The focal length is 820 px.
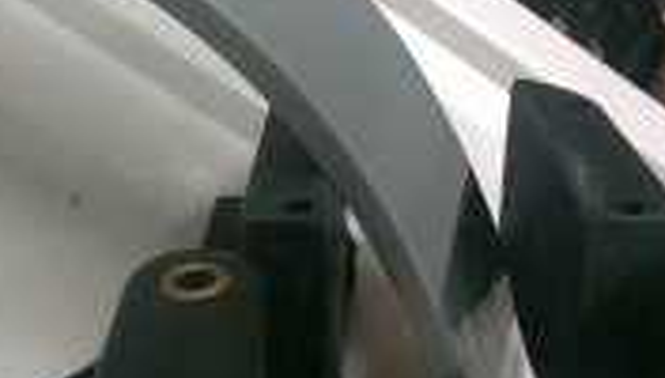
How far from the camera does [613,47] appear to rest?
10.55 inches

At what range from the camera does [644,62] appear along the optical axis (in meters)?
0.272

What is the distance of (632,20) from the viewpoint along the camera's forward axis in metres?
0.268

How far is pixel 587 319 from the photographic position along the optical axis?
0.079 metres

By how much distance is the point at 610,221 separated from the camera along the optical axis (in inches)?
2.95

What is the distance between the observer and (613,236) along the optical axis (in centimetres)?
7.5
